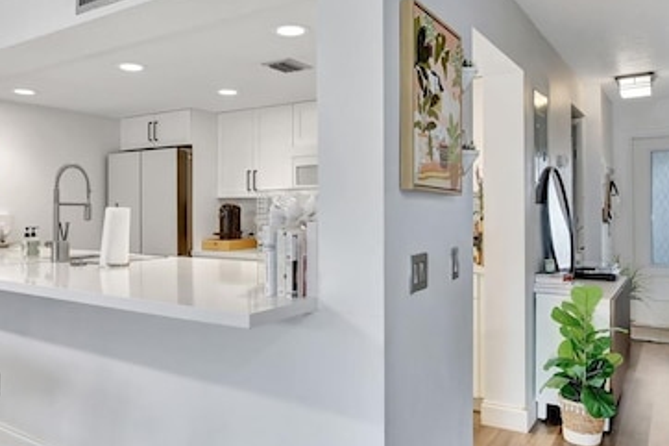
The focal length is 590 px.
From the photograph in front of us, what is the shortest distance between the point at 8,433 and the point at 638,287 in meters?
5.57

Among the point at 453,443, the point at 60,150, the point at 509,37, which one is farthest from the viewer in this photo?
the point at 60,150

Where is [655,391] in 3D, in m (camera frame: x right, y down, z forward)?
(2.14, 1.13, 4.03)

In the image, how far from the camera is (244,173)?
516cm

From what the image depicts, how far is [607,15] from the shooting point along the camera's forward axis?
3.22 m

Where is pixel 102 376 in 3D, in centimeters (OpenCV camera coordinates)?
(-98, 65, 245)

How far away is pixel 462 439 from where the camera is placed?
2358 millimetres

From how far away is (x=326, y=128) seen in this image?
1.80 meters

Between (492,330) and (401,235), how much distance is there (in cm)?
178

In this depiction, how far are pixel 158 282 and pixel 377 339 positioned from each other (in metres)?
0.85

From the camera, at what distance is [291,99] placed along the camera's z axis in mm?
4757

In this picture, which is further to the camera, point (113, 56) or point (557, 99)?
point (557, 99)

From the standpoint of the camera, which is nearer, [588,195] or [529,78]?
[529,78]

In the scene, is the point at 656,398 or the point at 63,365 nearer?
the point at 63,365

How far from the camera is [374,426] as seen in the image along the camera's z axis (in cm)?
171

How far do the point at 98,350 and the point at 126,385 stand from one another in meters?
0.21

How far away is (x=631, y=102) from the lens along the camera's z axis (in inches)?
237

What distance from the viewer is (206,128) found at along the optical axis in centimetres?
519

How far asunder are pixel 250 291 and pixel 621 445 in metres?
2.32

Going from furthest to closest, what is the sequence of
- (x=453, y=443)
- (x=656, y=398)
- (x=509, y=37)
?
(x=656, y=398), (x=509, y=37), (x=453, y=443)

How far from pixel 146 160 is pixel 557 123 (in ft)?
11.0

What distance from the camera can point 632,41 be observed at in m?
3.74

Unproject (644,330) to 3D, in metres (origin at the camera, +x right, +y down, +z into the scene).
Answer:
(3.11, 1.08, 6.08)
